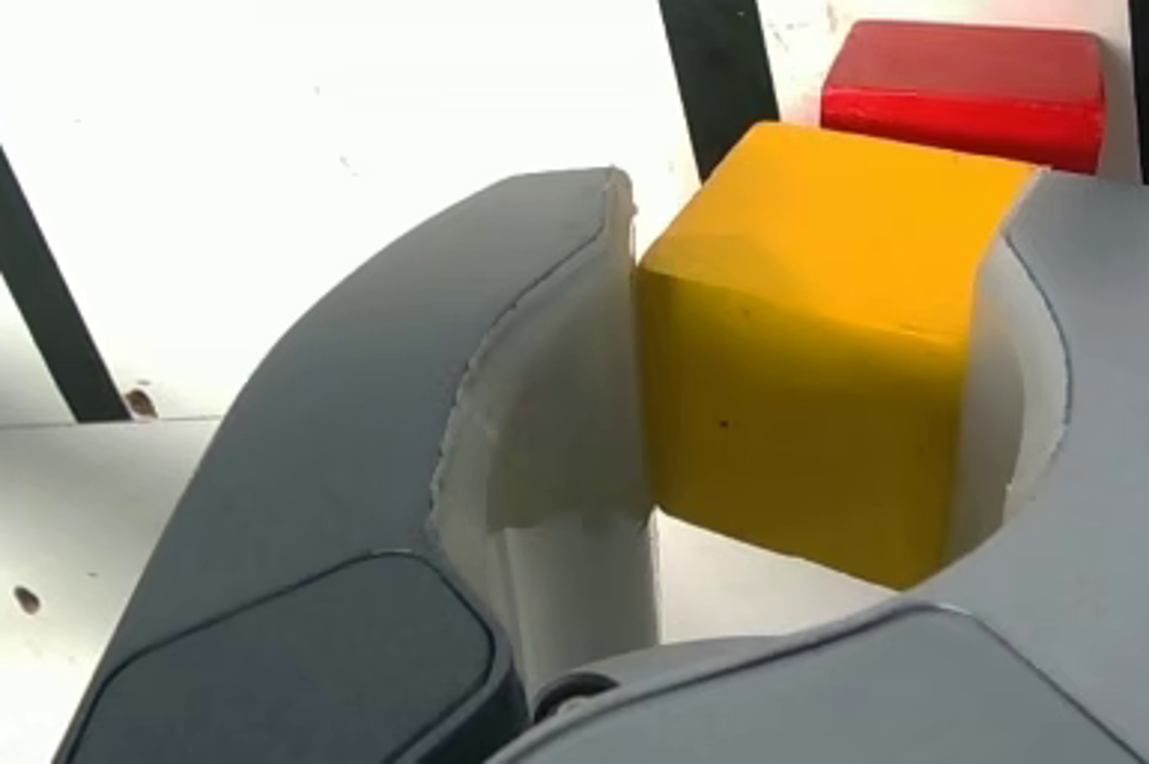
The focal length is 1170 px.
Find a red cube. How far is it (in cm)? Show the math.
Position in the image: (1019, 94)
Edge pixels: (837, 58), (1101, 106)
Size in pixels = √((1101 − 837)² + (106 − 58)²) = 268 px
True size ≈ 4.1 cm
Distance from the camera = focal length × true size / size in pixels = 1170 × 4.1 / 268 = 17.9 cm
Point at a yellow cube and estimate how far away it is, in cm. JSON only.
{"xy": [765, 413], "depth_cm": 12.1}
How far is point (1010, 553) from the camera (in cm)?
6.6
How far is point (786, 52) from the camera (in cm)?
21.2
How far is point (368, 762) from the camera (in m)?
0.063
